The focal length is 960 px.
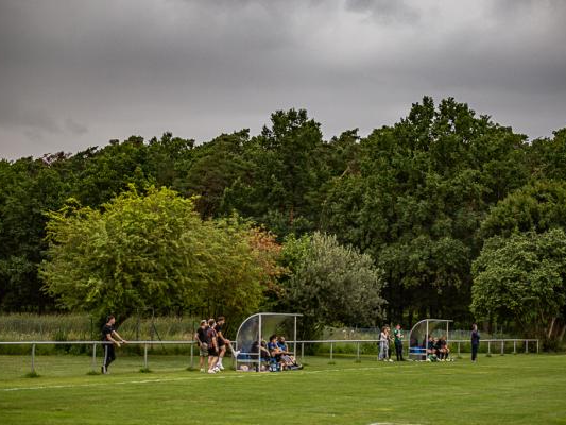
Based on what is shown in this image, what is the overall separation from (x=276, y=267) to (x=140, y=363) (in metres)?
15.0

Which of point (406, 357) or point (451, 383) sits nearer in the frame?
point (451, 383)

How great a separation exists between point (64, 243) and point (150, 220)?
5131 mm

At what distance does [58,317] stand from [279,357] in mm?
22420

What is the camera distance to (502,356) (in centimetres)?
5290

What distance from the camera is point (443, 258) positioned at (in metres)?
70.9

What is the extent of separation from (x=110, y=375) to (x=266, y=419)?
44.8 ft

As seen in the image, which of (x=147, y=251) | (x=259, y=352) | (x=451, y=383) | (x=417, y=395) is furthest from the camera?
(x=147, y=251)

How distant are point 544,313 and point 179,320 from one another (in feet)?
81.9

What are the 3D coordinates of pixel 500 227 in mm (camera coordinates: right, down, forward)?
(15022, 1063, 65847)

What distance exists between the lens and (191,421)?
16588mm

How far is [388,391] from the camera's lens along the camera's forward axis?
24.4 metres

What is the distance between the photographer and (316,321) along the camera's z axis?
171 ft

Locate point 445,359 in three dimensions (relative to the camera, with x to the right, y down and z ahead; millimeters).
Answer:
(8002, 7244, 47014)

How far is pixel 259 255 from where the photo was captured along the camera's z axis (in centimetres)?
5166

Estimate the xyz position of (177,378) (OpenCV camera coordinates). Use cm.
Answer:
(-314, 496, 2855)

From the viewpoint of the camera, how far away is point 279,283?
2135 inches

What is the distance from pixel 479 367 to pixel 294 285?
15.7m

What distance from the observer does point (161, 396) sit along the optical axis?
70.1 feet

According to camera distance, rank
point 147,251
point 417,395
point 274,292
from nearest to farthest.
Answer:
1. point 417,395
2. point 147,251
3. point 274,292

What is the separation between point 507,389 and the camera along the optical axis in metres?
25.7

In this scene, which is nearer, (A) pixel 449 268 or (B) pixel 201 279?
(B) pixel 201 279

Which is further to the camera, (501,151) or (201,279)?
(501,151)
